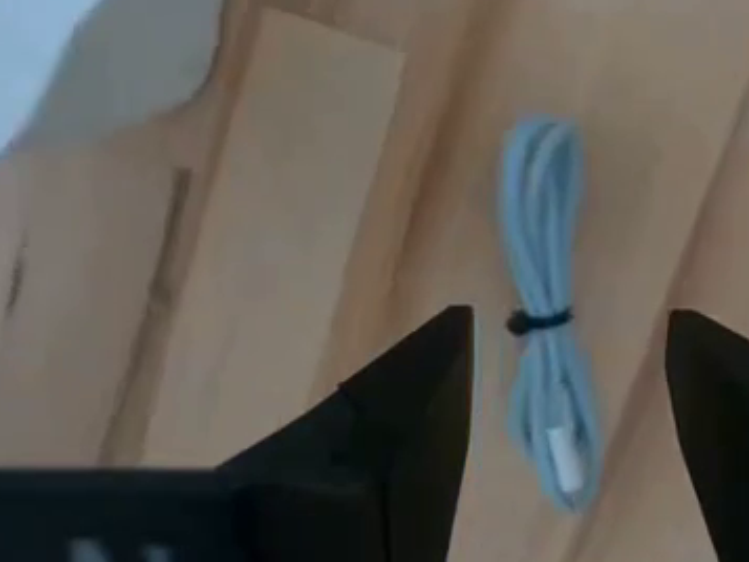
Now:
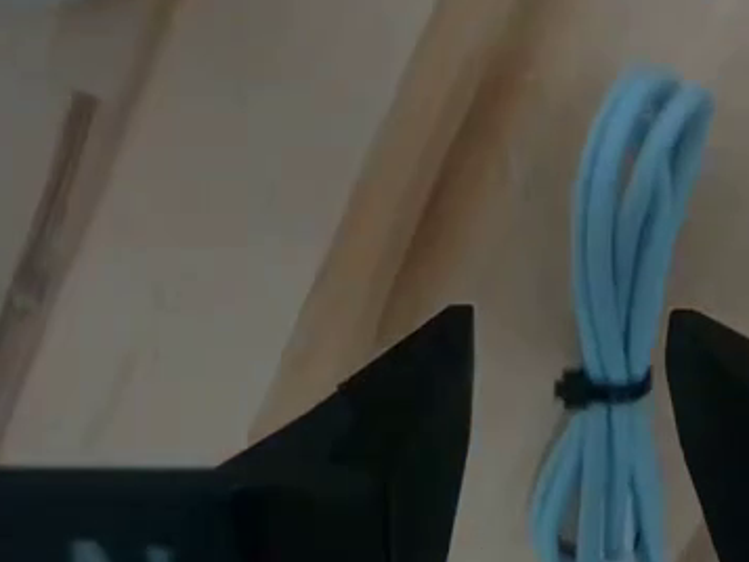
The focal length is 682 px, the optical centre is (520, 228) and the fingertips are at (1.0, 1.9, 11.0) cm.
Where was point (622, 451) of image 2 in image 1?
[554, 363]
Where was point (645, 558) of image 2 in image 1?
[585, 442]
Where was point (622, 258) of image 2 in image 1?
[535, 239]
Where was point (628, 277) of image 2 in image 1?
[539, 246]
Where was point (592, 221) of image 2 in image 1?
[508, 211]
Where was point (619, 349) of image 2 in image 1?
[543, 293]
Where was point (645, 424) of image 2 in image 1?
[569, 342]
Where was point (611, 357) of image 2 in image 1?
[538, 299]
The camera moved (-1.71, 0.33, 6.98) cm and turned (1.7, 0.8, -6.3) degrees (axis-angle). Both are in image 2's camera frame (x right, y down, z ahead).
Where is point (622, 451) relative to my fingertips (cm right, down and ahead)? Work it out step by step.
Same point in image 1: (554, 363)
Lens distortion: small
Without the rotation = (554, 363) rotated by (-1.7, -0.8, 6.3) degrees = (528, 386)
Parallax in x = 528 − 622 = -94 px
Pixels from centre = 528 − 520 = 8 px
Depth = (focal length × move right − pixels from centre × move ahead) ÷ parallax = (682 × (-1.71) − 8 × 6.98) ÷ (-94) = (-1166.22 − 55.84) ÷ (-94) = -1222.06 ÷ (-94) = 13.0 cm
Right of the camera = (x − centre x) × depth ÷ focal length = (622 − 520) × 13.0 ÷ 682 = 1.9 cm
Down from the camera = (y − centre y) × depth ÷ focal length = (451 − 228) × 13.0 ÷ 682 = 4.3 cm
Offset = (right, down, depth) − fingertips = (1.9, 4.3, 13.0) − (1.0, 1.9, 11.0) = (0.9, 2.4, 2.0) cm
Between the fingers? no
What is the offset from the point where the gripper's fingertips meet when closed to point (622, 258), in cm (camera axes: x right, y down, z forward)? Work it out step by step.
Same point in image 1: (535, 239)
Lens distortion: small
Without the rotation = (535, 239) rotated by (-1.7, -0.8, 6.3) degrees = (523, 260)
Parallax in x = 523 − 622 = -99 px
Pixels from centre = 523 − 520 = 3 px
Depth = (focal length × move right − pixels from centre × move ahead) ÷ parallax = (682 × (-1.71) − 3 × 6.98) ÷ (-99) = (-1166.22 − 20.94) ÷ (-99) = -1187.16 ÷ (-99) = 12.0 cm
Right of the camera = (x − centre x) × depth ÷ focal length = (622 − 520) × 12.0 ÷ 682 = 1.8 cm
Down from the camera = (y − centre y) × depth ÷ focal length = (258 − 228) × 12.0 ÷ 682 = 0.5 cm
Offset = (right, down, depth) − fingertips = (1.8, 0.5, 12.0) − (1.0, 1.9, 11.0) = (0.8, -1.4, 1.0) cm
Between the fingers? maybe
